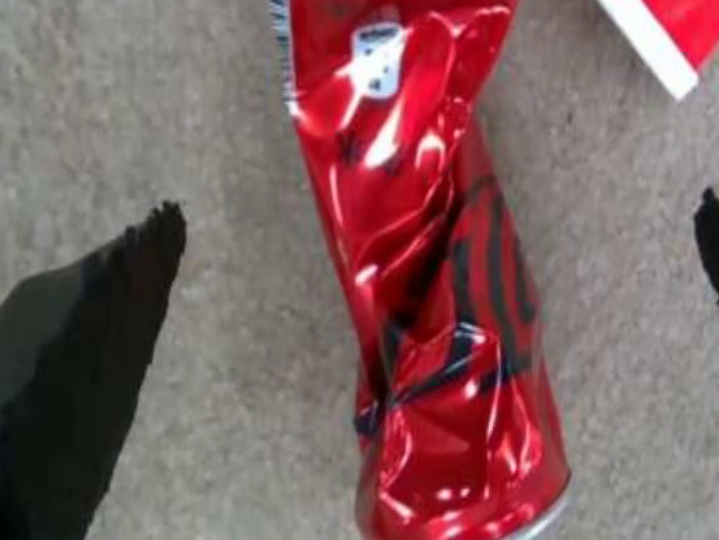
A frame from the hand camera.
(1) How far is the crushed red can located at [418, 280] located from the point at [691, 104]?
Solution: 3.6 inches
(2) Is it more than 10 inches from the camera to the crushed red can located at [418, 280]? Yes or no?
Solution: No.
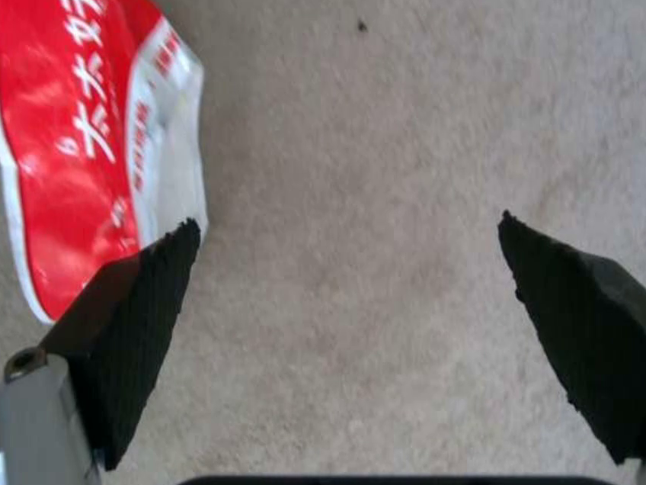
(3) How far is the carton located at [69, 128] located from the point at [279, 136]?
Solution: 4.7 inches
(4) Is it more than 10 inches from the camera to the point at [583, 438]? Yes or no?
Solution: Yes.
